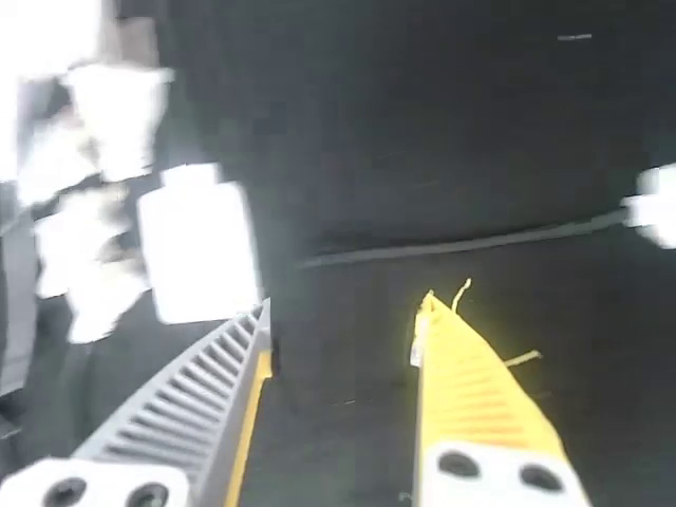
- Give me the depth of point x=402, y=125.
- Maybe 0.177 m.
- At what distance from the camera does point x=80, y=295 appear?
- Roughly 0.195 m.
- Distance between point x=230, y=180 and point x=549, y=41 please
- It comes to 0.124 m.
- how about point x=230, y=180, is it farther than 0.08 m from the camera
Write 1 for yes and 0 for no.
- 1
